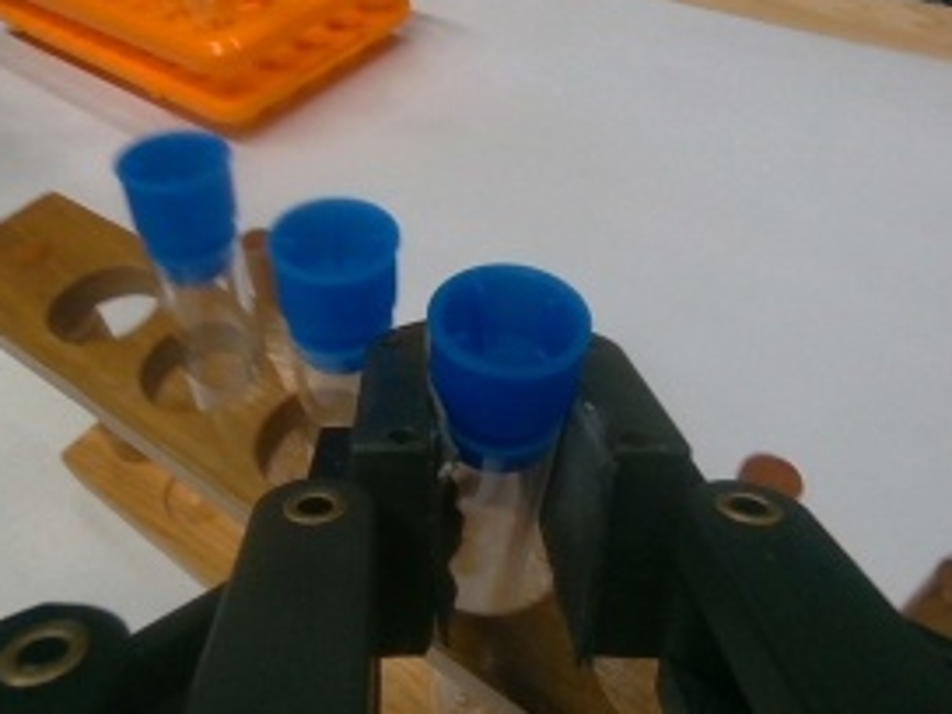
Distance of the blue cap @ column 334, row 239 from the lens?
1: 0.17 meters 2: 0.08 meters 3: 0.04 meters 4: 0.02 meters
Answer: 2
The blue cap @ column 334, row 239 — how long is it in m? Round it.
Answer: 0.02 meters
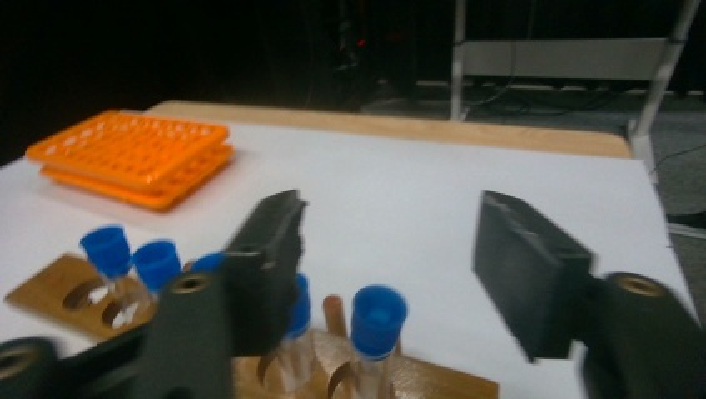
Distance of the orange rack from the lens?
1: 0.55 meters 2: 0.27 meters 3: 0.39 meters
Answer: 3
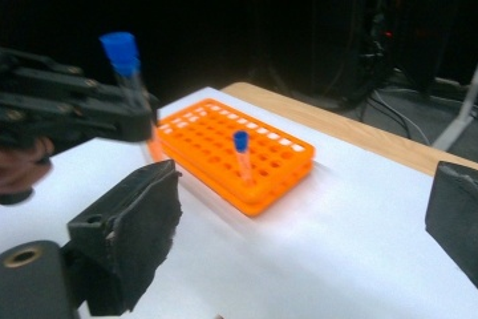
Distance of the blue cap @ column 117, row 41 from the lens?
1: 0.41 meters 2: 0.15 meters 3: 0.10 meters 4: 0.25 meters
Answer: 2
